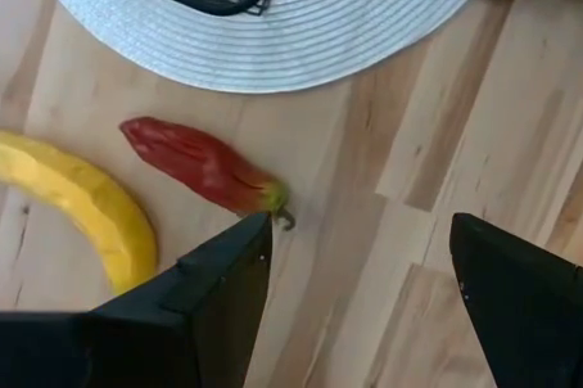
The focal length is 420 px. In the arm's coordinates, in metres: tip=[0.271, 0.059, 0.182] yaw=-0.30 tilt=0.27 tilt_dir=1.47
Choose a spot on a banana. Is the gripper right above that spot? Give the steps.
Banana: pixel (13, 158)
Spot straight below the gripper: (360, 163)
Error right in the picture: about -0.241 m
Error up in the picture: about 0.006 m
Picture right, in the arm's axes = (cos(yaw), sin(yaw)) = (cos(-0.30), sin(-0.30)) = (0.955, -0.296)
Picture up, in the arm's axes = (-sin(yaw), cos(yaw)) = (0.296, 0.955)
Move = error right * picture right + error up * picture up = -0.241 * (0.955, -0.296) + 0.006 * (0.296, 0.955) = (-0.228, 0.077) m
Goal = tip + move = (0.271, 0.059) + (-0.228, 0.077) = (0.043, 0.136) m
Length of the move = sqrt((-0.228)^2 + 0.077^2) = 0.241 m
Lined up (within 0.02 m)? 0.241 >= 0.02, so no
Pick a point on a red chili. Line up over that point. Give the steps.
Red chili: pixel (172, 145)
Spot straight below the gripper: (360, 163)
Error right in the picture: about -0.130 m
Error up in the picture: about 0.014 m
Picture right, in the arm's axes = (cos(yaw), sin(yaw)) = (cos(-0.30), sin(-0.30)) = (0.955, -0.296)
Picture up, in the arm's axes = (-sin(yaw), cos(yaw)) = (0.296, 0.955)
Move = error right * picture right + error up * picture up = -0.130 * (0.955, -0.296) + 0.014 * (0.296, 0.955) = (-0.120, 0.052) m
Goal = tip + move = (0.271, 0.059) + (-0.120, 0.052) = (0.151, 0.111) m
Length of the move = sqrt((-0.120)^2 + 0.052^2) = 0.131 m
Lined up to begin with (within 0.02 m)? 0.131 >= 0.02, so no
